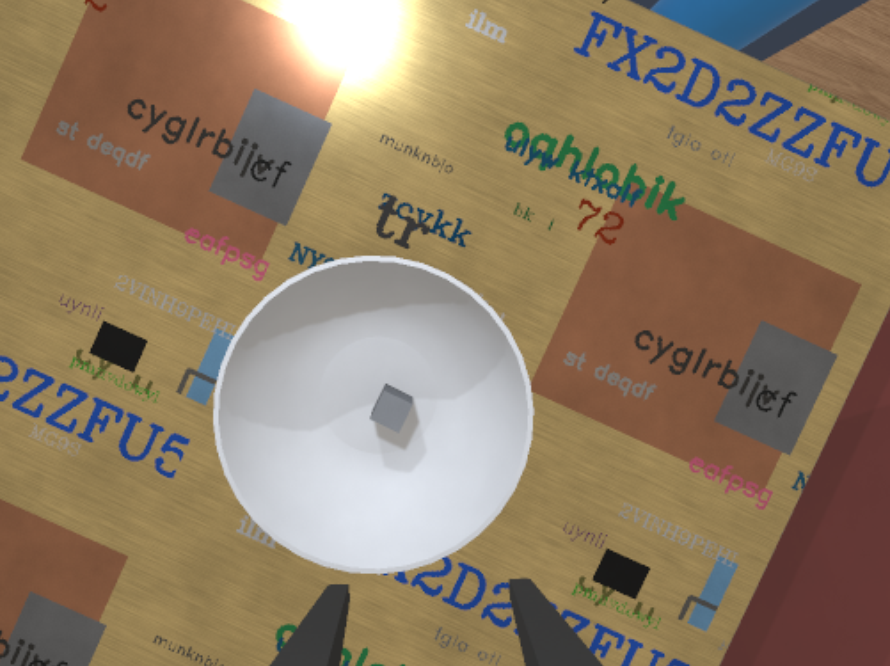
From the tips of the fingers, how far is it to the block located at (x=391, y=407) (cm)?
21.2cm
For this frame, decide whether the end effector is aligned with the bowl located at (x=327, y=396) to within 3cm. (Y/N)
N
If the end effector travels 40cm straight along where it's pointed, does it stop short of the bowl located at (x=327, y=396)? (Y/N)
N
